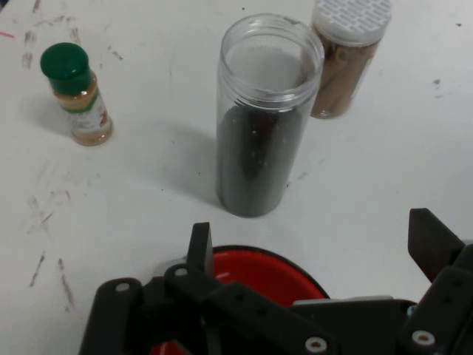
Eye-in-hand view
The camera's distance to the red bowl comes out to 12.9 in.
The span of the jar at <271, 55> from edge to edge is 2.3 in.
